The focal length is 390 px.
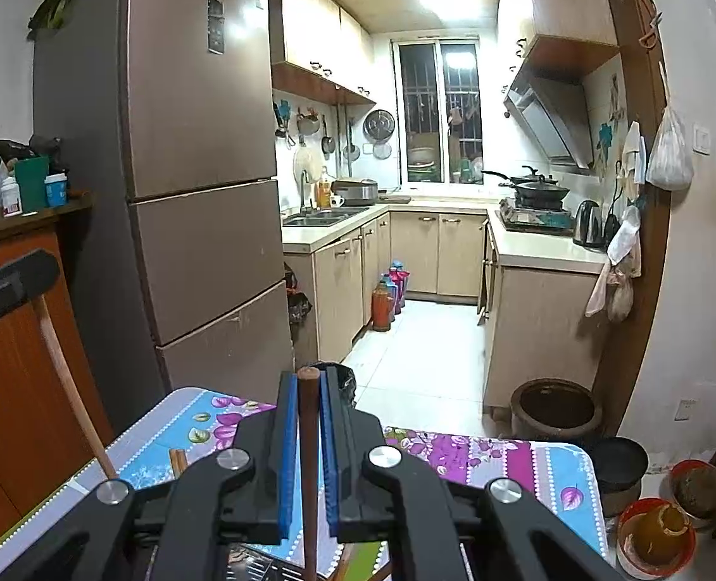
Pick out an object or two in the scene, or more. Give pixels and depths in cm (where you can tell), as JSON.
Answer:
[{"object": "darker chopstick", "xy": [308, 478]}, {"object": "brown fridge", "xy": [200, 157], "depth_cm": 86.2}]

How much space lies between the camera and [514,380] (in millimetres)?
1605

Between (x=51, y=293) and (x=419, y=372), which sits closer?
(x=51, y=293)

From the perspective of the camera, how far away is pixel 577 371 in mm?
1488

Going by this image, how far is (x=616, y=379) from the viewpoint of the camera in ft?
4.127

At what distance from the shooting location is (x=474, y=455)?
539 millimetres

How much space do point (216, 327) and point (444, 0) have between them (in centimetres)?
263.7

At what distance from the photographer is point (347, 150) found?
10.812 ft

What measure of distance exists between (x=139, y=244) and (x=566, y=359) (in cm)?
161.3

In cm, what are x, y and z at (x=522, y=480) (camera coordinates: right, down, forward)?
(24.5, 27.0, 47.7)

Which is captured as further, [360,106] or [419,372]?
[360,106]

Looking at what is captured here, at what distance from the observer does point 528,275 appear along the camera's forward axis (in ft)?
4.639

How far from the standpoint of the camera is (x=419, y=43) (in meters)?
2.920

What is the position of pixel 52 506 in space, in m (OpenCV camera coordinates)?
(-0.434, 0.325, 0.370)

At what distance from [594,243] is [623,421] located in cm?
79.2

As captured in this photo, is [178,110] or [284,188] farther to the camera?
[284,188]

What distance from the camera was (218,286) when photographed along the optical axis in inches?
38.86

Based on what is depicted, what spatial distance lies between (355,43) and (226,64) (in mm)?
2085
